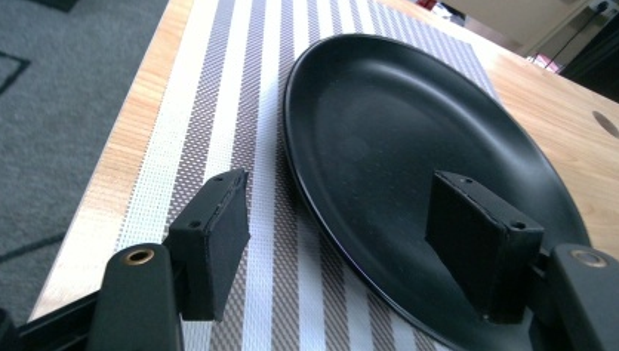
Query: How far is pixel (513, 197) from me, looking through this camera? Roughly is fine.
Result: The z-distance from the camera to pixel (513, 197) is 9 inches.
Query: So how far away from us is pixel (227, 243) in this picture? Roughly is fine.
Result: The depth of pixel (227, 243) is 3 inches.
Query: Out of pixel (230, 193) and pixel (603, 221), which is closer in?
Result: From the camera's viewpoint, the closer of pixel (230, 193) and pixel (603, 221) is pixel (230, 193).
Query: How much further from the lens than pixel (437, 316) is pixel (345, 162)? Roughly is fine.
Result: How much farther pixel (345, 162) is than pixel (437, 316) from the camera: 2 inches.
